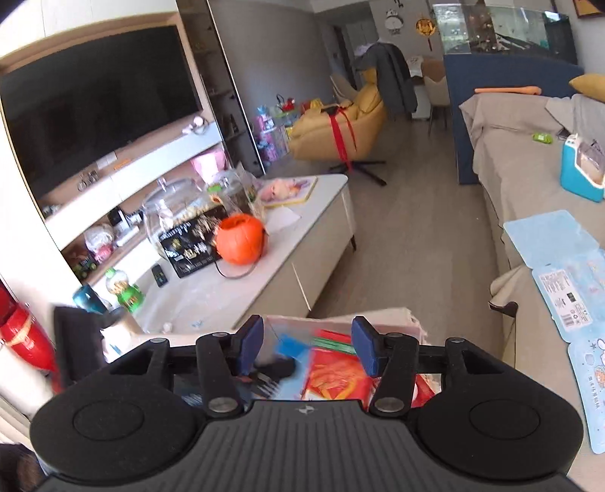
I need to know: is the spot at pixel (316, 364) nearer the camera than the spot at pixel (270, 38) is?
yes
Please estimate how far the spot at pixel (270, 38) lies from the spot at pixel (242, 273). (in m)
3.80
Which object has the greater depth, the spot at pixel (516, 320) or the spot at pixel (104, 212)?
spot at pixel (104, 212)
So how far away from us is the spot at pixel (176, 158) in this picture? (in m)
1.99
